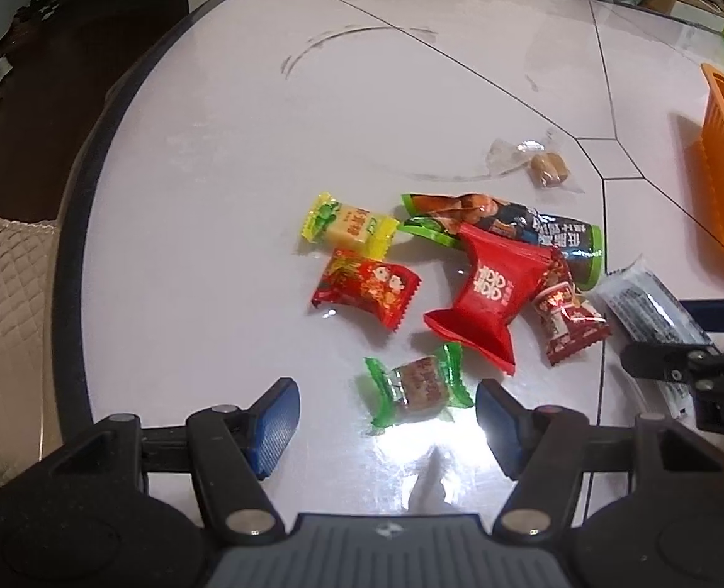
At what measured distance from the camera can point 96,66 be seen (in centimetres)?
156.0

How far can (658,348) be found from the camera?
0.604 ft

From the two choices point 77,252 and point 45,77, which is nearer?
point 77,252

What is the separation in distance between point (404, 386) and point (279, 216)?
0.398 ft

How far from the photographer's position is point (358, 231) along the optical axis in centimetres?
23.7

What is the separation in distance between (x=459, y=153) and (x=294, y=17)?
23.5 centimetres

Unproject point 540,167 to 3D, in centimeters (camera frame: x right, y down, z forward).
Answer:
(11.5, -8.2, 28.1)

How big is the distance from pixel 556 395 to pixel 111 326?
0.222m

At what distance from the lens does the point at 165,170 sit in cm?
27.1

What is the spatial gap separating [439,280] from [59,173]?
1.466 m

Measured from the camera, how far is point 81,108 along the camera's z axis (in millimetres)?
1409

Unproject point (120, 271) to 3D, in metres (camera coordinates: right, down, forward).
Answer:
(-0.130, -0.011, 0.230)

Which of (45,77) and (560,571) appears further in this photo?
(45,77)

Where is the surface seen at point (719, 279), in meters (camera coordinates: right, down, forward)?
(0.247, -0.007, 0.257)

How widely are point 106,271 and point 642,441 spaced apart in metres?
0.250

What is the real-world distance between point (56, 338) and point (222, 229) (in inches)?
4.31

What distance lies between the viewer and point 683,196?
29.9 centimetres

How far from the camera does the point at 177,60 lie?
0.343 metres

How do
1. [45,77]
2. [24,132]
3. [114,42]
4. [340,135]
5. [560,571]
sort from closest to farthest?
[560,571]
[340,135]
[24,132]
[45,77]
[114,42]

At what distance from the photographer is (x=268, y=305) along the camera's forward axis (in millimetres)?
226

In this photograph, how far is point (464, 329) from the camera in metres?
0.205

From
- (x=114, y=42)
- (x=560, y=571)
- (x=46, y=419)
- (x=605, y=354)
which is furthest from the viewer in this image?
(x=114, y=42)

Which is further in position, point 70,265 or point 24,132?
point 24,132
